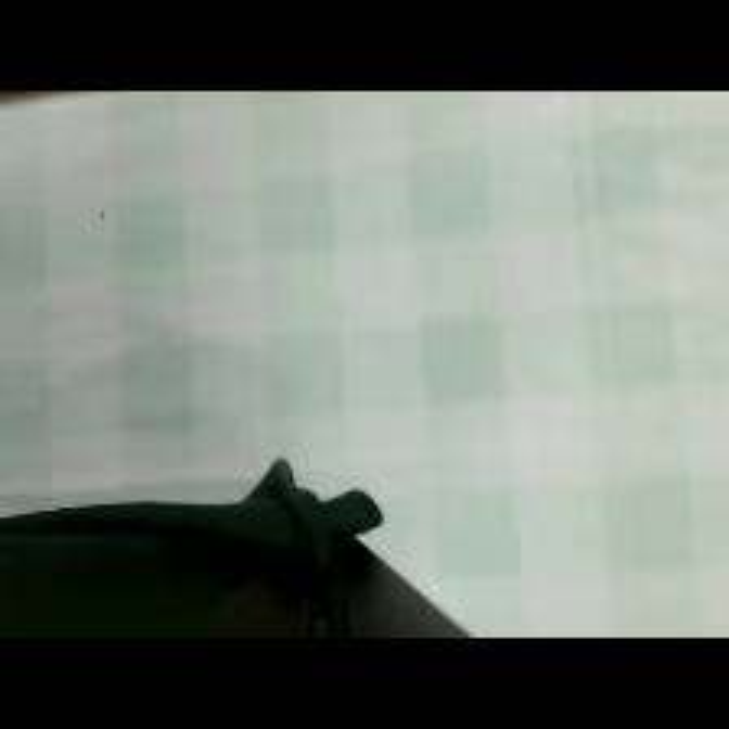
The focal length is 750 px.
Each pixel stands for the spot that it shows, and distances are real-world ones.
measured distance the spot at column 203, row 304 to the spot at column 206, row 248 = 3 centimetres
camera range to the spot at column 222, row 444 = 40 centimetres
camera range to the spot at column 203, row 304 = 41 centimetres
distance the spot at column 222, row 444 to the spot at column 616, row 408 = 20 centimetres
the spot at column 642, row 616 camera distance = 36 centimetres
